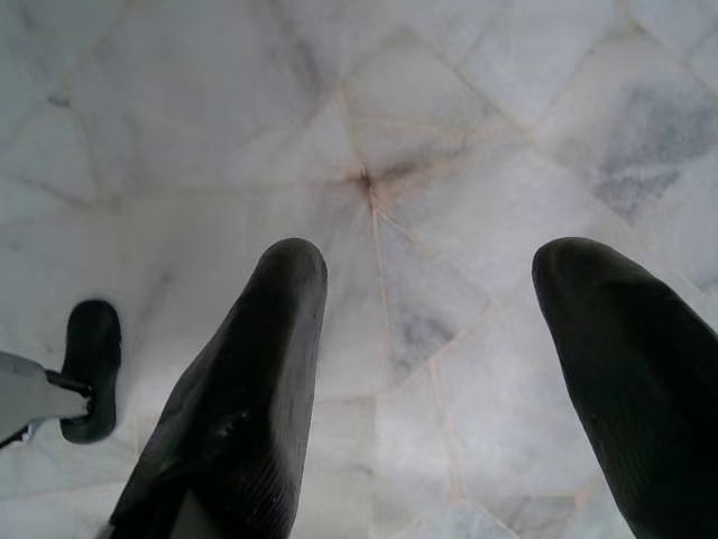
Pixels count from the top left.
(1) The point at [619, 474] is less than 0.13 m from camera, true? True or false?
Solution: True.
(2) Range to the point at [51, 186] in metres?
Solution: Roughly 0.647 m from the viewpoint.
(3) How far does the point at [618, 209] lie from the point of view of this shot in metres?
Solution: Somewhere near 0.690 m.
